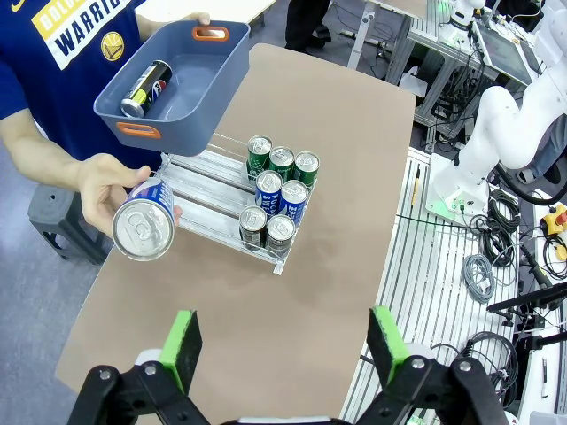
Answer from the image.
**Question:** What is the Euclidean distance between the surface at 429,119 and the dispenser at 198,172? No need to be exact.
**Answer:** 182 centimetres

**Question:** The dispenser at 198,172 is how far from the camera? No need to be exact.
**Answer:** 76 centimetres

**Question:** What is the distance between the camera and the surface at 429,119? No need to be exact.
**Answer:** 200 centimetres

